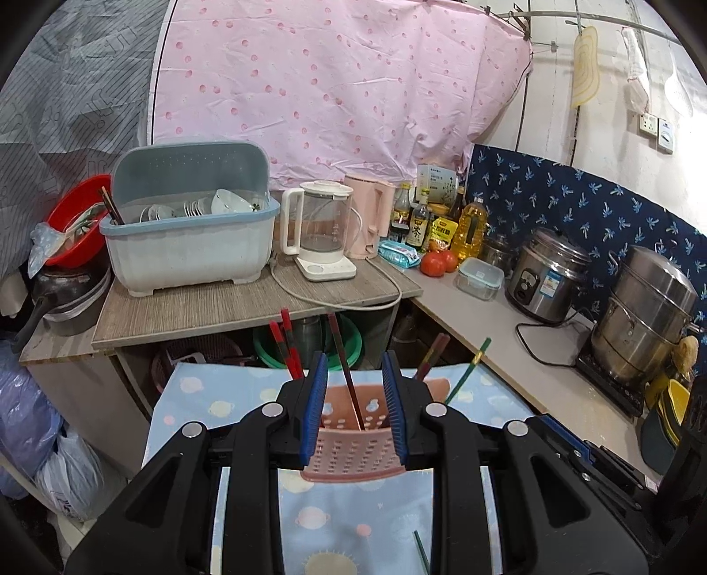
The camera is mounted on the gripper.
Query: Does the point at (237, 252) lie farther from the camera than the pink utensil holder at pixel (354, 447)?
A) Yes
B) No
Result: A) Yes
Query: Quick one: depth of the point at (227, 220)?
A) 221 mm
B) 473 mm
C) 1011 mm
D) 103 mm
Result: B) 473 mm
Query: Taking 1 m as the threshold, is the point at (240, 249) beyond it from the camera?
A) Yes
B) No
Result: B) No
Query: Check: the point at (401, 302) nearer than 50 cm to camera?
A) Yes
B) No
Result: B) No
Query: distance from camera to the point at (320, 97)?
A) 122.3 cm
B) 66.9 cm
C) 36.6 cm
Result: B) 66.9 cm
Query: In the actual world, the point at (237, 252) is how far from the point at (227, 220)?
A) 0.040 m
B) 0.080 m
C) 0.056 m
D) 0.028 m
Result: B) 0.080 m
